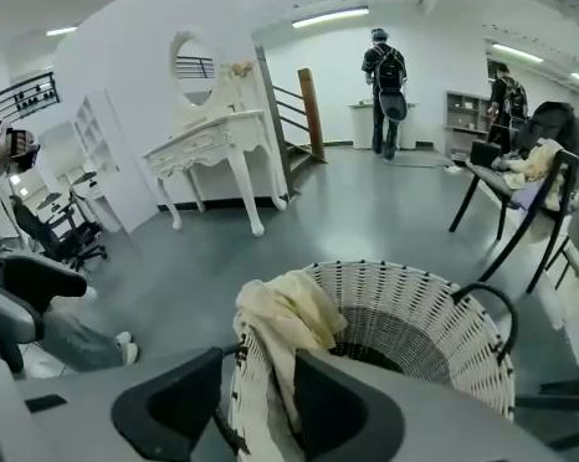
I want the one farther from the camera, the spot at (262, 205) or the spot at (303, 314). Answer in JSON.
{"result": "spot at (262, 205)"}
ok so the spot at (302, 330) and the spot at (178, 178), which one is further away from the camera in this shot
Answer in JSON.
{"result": "spot at (178, 178)"}
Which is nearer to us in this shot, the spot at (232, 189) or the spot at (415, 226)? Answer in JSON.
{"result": "spot at (415, 226)"}
